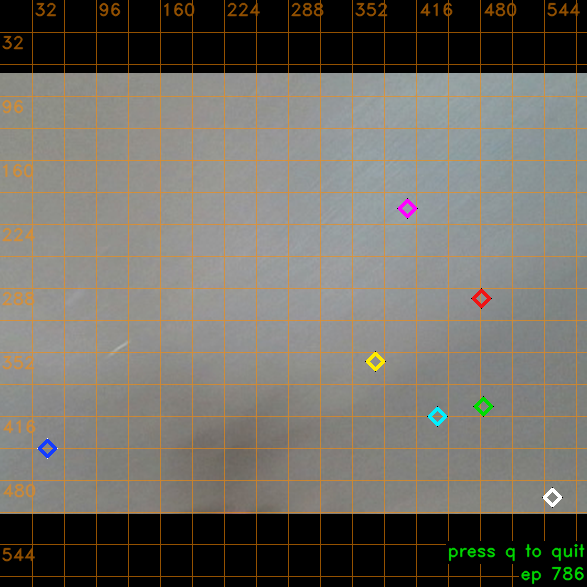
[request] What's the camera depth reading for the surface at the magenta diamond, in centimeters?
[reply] 19.4cm
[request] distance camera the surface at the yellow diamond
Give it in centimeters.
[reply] 19.1cm
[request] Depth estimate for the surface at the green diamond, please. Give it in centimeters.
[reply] 19.5cm
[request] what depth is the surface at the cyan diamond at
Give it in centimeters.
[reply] 19.3cm
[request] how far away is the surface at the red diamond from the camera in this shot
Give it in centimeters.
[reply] 19.6cm
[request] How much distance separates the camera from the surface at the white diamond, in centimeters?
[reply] 19.7cm
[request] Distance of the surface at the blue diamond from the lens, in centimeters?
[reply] 17.7cm
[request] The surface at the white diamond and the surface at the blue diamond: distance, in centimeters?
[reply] 17.3cm
